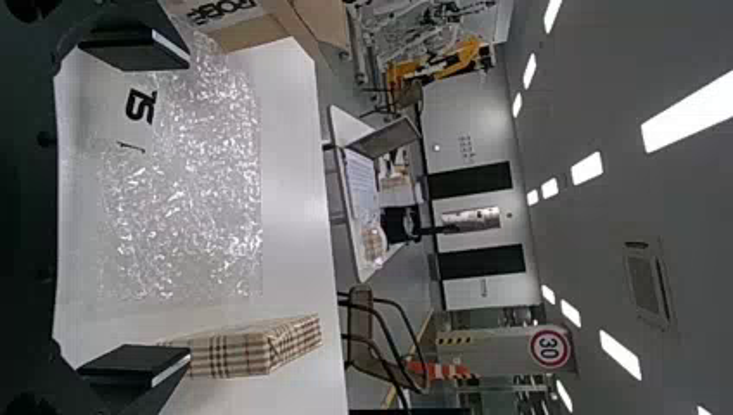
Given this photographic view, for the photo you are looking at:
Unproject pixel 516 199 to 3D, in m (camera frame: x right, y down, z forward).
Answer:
(3.427, -0.146, 8.947)

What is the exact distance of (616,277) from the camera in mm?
4513

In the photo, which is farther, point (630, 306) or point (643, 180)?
point (630, 306)

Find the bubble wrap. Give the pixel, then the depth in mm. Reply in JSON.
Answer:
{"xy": [189, 189], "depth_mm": 342}

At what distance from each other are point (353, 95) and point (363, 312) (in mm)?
2989

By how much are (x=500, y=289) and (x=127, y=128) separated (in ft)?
32.488

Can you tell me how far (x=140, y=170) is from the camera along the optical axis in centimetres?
29.0

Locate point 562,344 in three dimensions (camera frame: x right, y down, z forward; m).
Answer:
(2.255, 1.651, 4.419)

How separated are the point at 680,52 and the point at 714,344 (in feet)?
7.224

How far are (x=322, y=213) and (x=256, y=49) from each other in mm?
300

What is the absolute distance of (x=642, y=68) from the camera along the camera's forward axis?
3.307 meters

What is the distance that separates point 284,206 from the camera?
57.3 centimetres

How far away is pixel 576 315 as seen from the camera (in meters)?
6.517

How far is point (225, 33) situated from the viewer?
432 millimetres

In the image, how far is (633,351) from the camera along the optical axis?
430.6 cm

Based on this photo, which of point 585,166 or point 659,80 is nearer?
point 659,80

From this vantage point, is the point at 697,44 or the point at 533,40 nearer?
the point at 697,44

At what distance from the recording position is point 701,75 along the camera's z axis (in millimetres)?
2573
